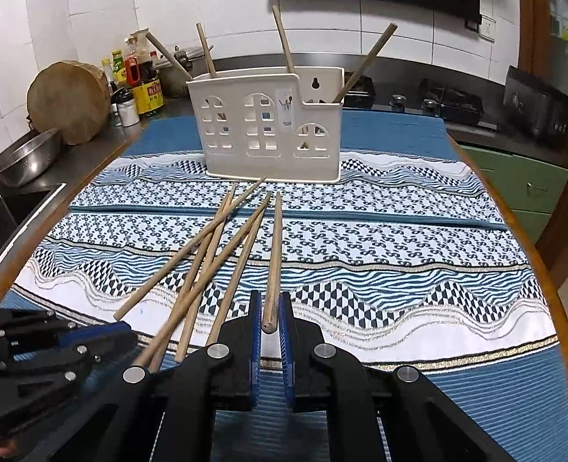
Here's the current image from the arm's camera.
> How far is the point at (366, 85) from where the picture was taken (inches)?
About 29.8in.
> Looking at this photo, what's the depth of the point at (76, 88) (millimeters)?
About 543mm.
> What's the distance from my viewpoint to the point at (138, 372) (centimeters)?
About 6.5cm.
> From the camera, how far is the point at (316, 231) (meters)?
About 0.287m.
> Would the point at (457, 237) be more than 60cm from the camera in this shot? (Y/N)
N.
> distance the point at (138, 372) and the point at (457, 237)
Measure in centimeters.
About 31.8cm.
